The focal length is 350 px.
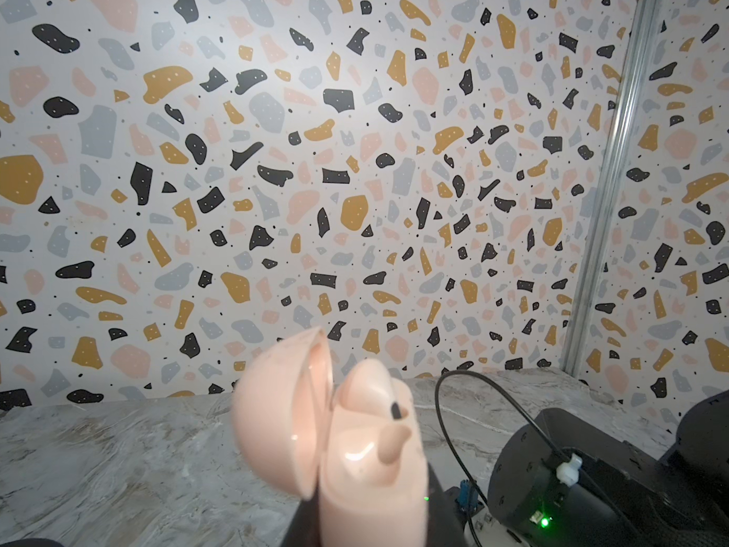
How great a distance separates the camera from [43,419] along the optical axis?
0.531m

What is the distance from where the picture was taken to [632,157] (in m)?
0.814

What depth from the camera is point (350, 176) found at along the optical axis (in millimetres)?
666

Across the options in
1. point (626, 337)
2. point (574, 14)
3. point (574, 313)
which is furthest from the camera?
point (574, 313)

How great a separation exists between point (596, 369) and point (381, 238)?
25.68 inches

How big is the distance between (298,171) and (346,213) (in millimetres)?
112

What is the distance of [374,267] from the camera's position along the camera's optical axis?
2.372ft

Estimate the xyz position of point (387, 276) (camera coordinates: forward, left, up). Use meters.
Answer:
(0.736, -0.048, -0.008)

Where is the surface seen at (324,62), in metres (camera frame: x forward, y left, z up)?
(0.606, 0.067, 0.331)

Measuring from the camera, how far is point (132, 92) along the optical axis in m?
0.531

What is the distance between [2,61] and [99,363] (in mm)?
418

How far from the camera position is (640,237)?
31.24 inches

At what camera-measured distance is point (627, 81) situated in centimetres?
79.9

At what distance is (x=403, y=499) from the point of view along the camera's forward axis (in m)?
0.060

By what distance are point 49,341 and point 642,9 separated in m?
1.294

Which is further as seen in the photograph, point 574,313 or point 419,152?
point 574,313

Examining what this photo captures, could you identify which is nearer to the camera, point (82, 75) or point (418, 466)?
point (418, 466)

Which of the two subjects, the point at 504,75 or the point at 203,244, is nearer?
the point at 203,244

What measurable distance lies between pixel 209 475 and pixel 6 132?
1.700 feet

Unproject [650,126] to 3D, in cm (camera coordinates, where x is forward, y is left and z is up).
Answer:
(78.1, -63.7, 30.4)

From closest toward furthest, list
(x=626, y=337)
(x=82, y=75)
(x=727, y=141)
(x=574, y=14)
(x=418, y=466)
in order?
(x=418, y=466) → (x=82, y=75) → (x=727, y=141) → (x=574, y=14) → (x=626, y=337)

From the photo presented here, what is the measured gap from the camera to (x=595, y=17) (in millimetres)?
757

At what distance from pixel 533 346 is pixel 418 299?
36.5cm
